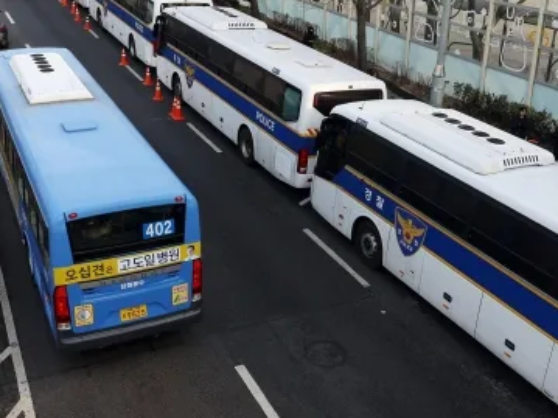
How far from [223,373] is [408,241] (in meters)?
3.92

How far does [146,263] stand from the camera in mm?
10171

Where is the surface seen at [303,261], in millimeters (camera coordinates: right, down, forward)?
(506, 1027, 13851)

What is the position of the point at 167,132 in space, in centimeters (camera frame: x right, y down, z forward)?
(-311, -217, 2057)

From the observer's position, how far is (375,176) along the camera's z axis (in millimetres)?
13078

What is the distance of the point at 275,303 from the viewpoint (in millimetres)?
12411

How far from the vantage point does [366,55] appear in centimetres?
2541

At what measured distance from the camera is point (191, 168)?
18153 mm

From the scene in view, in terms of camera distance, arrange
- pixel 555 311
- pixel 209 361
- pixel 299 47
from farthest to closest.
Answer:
pixel 299 47 > pixel 209 361 > pixel 555 311

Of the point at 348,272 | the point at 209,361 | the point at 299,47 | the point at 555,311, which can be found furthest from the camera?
the point at 299,47

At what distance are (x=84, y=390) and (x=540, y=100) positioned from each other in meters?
14.1

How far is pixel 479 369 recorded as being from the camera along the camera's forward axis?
10.7 metres

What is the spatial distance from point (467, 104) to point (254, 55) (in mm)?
6798

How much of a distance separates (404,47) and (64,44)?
14122 millimetres

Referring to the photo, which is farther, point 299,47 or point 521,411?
point 299,47

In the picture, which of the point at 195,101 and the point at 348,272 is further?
the point at 195,101

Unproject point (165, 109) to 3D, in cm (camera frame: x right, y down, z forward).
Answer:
(-346, -310, 2255)

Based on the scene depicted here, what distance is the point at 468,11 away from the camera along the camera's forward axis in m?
20.9

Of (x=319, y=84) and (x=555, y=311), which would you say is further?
(x=319, y=84)

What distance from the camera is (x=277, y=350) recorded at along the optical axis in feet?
36.6

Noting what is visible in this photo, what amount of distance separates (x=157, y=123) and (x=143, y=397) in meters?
12.3

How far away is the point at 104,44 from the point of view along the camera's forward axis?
30.3 meters

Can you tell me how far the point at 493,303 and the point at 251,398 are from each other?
377 cm
